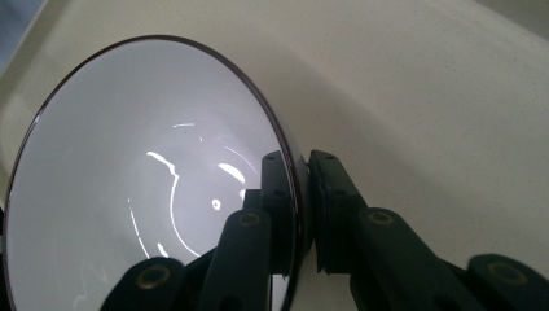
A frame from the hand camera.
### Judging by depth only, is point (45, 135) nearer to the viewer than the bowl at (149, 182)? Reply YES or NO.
YES

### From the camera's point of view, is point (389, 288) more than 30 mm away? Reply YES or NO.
YES

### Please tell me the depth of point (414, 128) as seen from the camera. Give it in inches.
~4.8 in

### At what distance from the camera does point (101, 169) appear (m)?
~0.109 m

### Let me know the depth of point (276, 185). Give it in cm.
~7.5 cm

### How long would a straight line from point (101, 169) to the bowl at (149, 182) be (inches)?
~0.8 in

